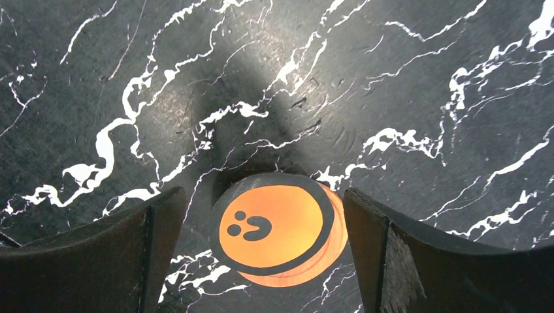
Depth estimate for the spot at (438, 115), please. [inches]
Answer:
That's 8.6 in.
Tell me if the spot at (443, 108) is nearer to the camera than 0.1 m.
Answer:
no
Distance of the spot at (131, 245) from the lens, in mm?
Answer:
I'd estimate 94 mm.
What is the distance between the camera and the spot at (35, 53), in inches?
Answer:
Somewhere near 6.9 in.
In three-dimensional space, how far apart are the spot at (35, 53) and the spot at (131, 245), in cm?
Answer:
Around 16.3 cm, point to point.
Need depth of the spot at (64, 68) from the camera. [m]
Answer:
0.181 m.
